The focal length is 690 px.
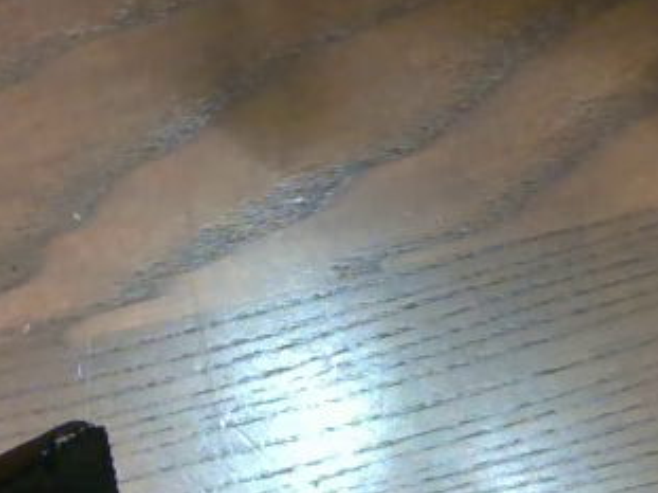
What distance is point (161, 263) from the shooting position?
0.155 m

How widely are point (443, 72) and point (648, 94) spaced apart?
40mm

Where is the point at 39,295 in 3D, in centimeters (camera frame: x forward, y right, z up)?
(16.3, -6.3, -1.1)

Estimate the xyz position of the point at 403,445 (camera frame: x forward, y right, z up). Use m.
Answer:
(0.159, 0.018, -0.046)

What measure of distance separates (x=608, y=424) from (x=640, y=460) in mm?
12

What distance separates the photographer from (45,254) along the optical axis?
15.9 cm

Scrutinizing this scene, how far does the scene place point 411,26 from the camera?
129 mm

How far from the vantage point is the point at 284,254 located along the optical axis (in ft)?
0.489

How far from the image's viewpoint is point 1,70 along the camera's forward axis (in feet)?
0.483

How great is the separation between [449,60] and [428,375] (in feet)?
0.224

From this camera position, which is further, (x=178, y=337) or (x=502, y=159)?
(x=178, y=337)

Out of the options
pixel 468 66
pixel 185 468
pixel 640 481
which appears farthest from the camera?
pixel 185 468

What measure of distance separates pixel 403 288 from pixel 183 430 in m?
0.064

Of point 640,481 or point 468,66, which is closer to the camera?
point 468,66

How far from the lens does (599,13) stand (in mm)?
121

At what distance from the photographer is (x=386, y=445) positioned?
16.0cm

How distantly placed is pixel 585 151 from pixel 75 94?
103 mm

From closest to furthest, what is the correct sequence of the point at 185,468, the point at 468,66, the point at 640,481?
the point at 468,66 < the point at 640,481 < the point at 185,468

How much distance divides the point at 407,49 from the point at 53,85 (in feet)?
0.235

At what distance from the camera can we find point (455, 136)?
13.4 centimetres

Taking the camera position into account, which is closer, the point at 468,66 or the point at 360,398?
the point at 468,66

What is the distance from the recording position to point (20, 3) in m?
0.142

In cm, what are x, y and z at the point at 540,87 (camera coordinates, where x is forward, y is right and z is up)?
(12.8, 4.1, 3.1)
